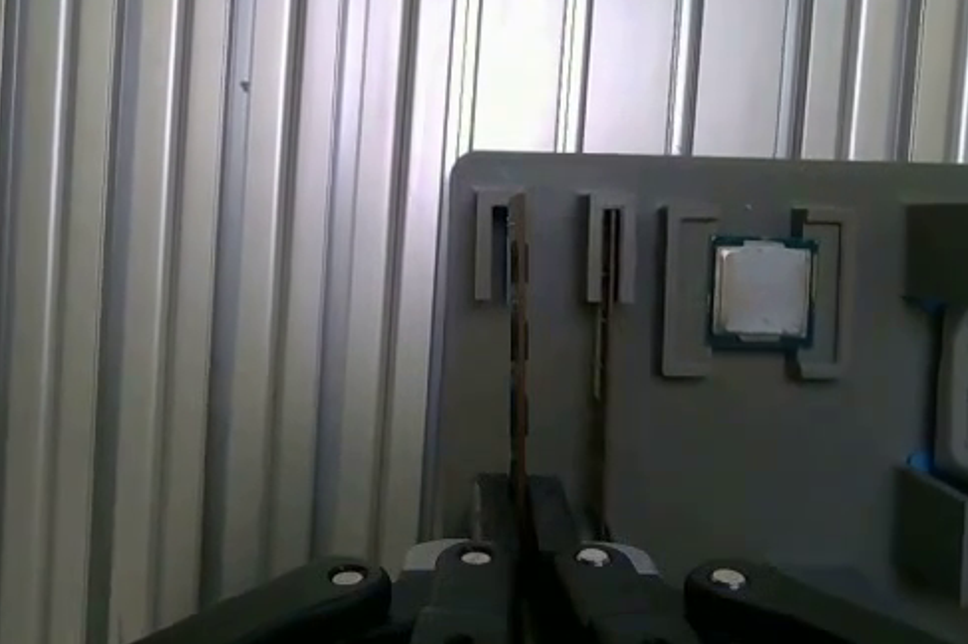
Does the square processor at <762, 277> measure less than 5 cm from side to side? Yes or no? Yes
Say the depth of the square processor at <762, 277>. 258 mm
